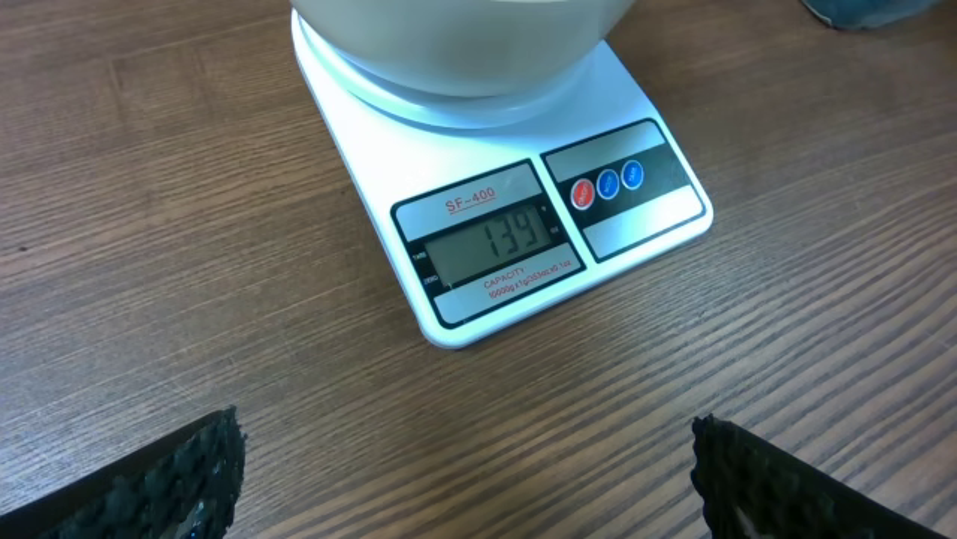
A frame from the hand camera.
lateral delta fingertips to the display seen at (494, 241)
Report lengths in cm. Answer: right: 0.6 centimeters
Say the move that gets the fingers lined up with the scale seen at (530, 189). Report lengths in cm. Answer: right: 2.2 centimeters, then up: 1.1 centimeters
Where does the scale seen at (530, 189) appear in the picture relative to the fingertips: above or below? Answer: above
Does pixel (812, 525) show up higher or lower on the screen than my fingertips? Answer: lower
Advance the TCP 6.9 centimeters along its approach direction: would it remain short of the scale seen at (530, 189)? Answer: yep
